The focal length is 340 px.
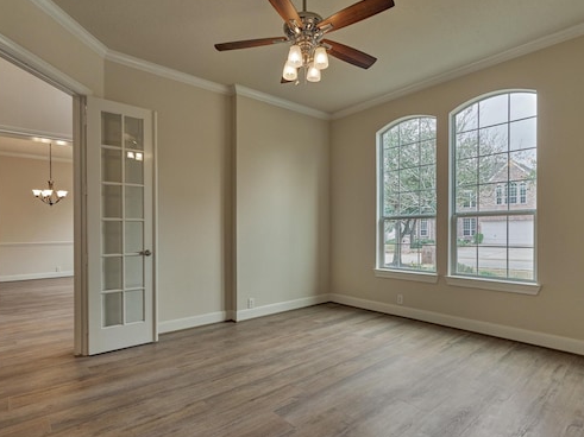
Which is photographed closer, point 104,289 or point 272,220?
point 104,289

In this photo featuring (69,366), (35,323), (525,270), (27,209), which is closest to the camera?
(69,366)

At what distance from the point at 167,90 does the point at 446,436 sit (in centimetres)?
412

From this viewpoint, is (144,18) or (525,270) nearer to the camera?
(144,18)

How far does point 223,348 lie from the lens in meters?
3.36

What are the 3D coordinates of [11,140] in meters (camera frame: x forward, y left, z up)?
(7.03, 5.78, 1.59)

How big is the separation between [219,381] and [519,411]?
2.11m

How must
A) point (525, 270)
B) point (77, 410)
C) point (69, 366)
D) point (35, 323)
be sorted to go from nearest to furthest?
point (77, 410) → point (69, 366) → point (525, 270) → point (35, 323)

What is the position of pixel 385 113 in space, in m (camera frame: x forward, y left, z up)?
(4.83, -1.31, 1.46)

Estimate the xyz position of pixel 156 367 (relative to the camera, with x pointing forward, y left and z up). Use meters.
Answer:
(2.90, 1.18, -1.30)

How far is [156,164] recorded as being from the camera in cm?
362

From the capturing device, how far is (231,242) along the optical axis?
14.5ft

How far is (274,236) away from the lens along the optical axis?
15.7 feet

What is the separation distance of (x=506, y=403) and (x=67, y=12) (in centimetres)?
451

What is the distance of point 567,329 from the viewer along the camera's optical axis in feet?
10.6

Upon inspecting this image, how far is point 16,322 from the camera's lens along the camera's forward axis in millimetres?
4354

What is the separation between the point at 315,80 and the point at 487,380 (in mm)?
2702

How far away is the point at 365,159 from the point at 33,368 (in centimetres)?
453

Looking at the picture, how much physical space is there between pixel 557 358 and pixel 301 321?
8.62ft

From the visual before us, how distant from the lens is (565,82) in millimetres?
3305

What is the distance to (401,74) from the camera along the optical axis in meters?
4.12

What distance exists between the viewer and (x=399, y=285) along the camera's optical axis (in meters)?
4.60

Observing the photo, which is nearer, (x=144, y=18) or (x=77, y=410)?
(x=77, y=410)
